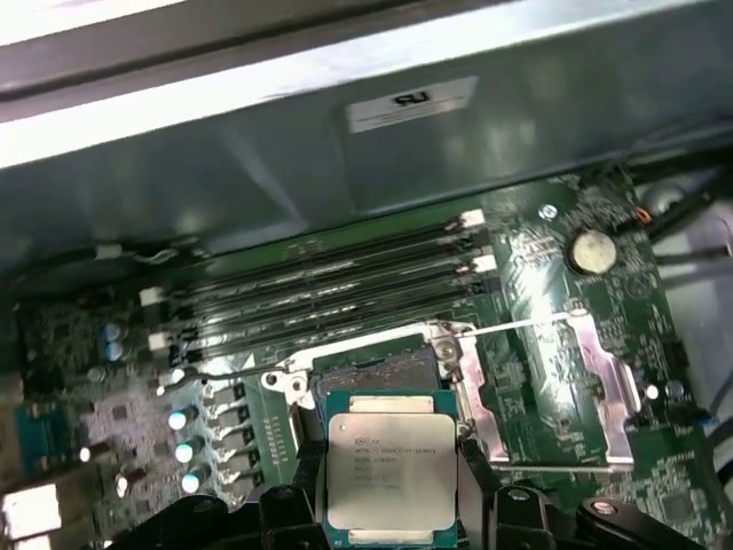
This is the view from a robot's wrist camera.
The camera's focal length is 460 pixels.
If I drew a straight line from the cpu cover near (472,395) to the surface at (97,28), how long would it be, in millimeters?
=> Roughly 184mm.
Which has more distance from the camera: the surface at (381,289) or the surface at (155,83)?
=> The surface at (381,289).
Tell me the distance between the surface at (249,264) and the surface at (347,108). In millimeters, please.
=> Roughly 130mm.
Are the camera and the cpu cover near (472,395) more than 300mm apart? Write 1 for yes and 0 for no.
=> 0
